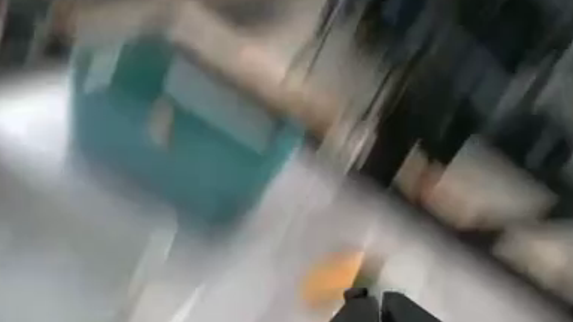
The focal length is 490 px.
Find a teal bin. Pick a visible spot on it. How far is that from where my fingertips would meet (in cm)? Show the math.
Where the fingertips would meet: pixel (382, 310), depth ≈ 11.0 cm
Teal bin: pixel (158, 145), depth ≈ 43.6 cm
Ahead = object depth − fingertip depth = 43.6 − 11.0 = 32.6 cm
Right of the fingertips ≈ -17.1 cm
Down from the fingertips ≈ -9.3 cm
Total distance = √(ahead² + right² + down²) = √(32.6² + (-17.1)² + (-9.3)²) = 38.0 cm
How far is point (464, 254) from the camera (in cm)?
68.9
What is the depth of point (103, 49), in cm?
48.1
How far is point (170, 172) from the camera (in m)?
0.452
